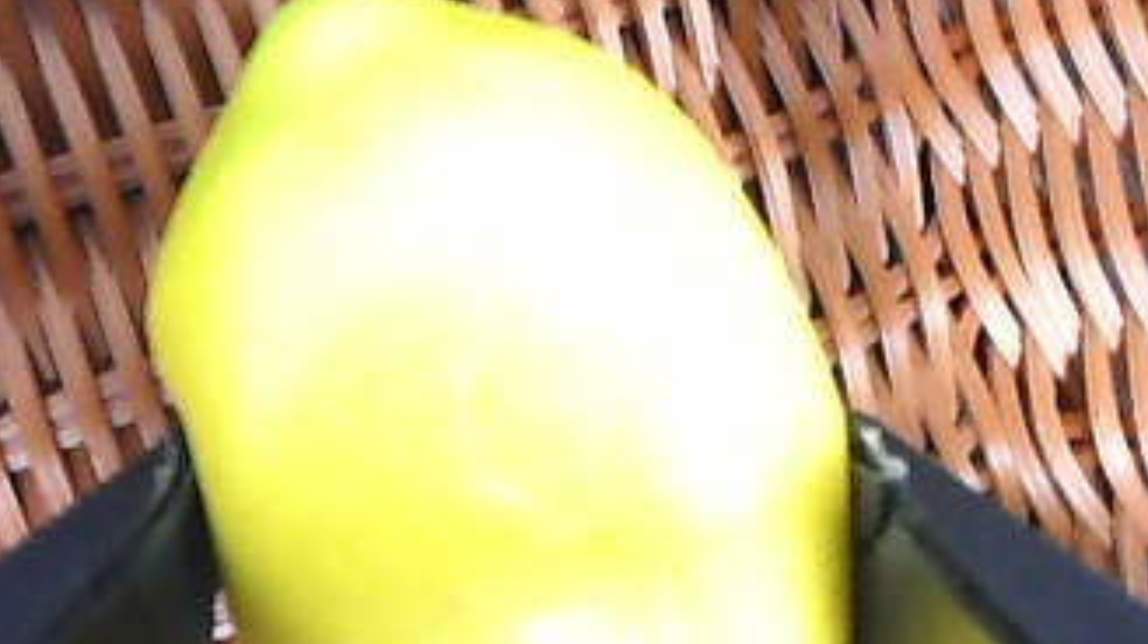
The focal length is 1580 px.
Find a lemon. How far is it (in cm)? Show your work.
Position in the image: (491, 365)
Edge pixels: (215, 530), (821, 346)
Size in the image = sqrt((821 - 215)^2 + (530 - 346)^2) = 633 px
Actual size ≈ 4.7 cm
Depth = focal length * actual size / size in the image = 1580 * 4.7 / 633 = 11.7 cm
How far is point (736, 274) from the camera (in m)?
0.119
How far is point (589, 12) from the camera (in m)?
0.171
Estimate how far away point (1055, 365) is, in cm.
16.8
